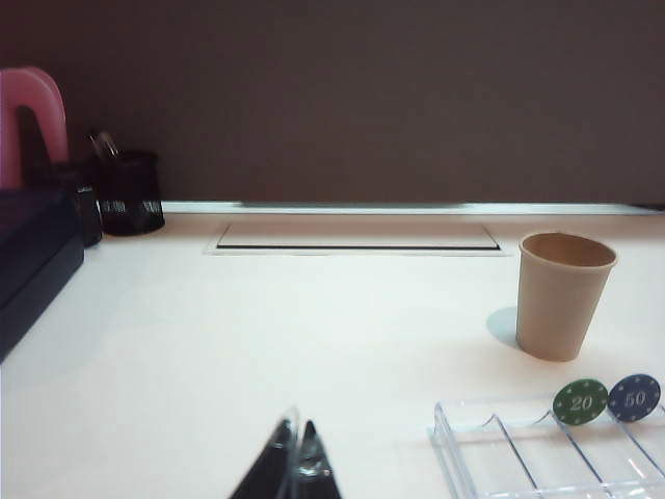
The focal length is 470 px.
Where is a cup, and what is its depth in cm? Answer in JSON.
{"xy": [564, 267], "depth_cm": 34.9}
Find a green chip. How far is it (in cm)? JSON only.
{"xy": [580, 400], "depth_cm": 31.6}
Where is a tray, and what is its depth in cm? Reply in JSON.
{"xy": [506, 449], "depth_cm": 30.6}
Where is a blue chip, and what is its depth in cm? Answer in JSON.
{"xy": [634, 397], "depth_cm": 32.1}
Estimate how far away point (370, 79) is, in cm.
63.1
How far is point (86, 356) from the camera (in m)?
0.397
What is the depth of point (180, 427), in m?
0.325
